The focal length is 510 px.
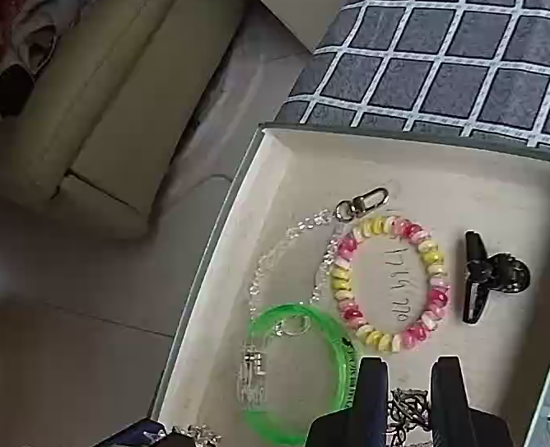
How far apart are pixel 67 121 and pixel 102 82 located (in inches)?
4.12

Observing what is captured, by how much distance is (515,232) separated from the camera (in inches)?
8.84

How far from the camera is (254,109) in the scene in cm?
128.7

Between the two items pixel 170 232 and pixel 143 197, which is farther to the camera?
pixel 170 232

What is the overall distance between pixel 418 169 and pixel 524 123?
64mm

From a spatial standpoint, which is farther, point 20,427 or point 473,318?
point 20,427

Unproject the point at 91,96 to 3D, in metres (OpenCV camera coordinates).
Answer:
(-0.361, -0.238, 0.910)

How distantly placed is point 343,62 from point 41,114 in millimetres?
735

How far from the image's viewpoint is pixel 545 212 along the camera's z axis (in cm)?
21.7

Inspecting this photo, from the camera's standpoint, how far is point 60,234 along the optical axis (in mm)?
1750

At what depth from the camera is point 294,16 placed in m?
1.028

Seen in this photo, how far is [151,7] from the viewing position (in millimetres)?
978

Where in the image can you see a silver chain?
(407, 415)

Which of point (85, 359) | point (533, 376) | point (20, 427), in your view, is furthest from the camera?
point (20, 427)

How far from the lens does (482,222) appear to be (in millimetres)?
237

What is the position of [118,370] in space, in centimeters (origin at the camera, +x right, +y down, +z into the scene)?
(-44.7, 38.7, 131.3)

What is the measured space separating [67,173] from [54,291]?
0.891 m

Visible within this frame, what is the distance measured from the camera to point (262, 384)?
28.7 cm
